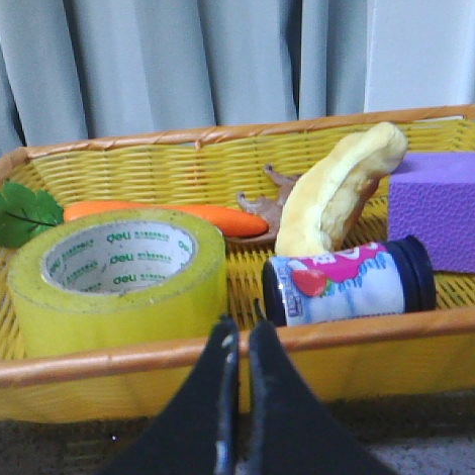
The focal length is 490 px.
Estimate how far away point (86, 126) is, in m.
0.628
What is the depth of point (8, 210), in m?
0.332
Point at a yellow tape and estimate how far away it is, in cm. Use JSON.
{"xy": [128, 276], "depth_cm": 31.4}
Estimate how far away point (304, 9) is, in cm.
57.7
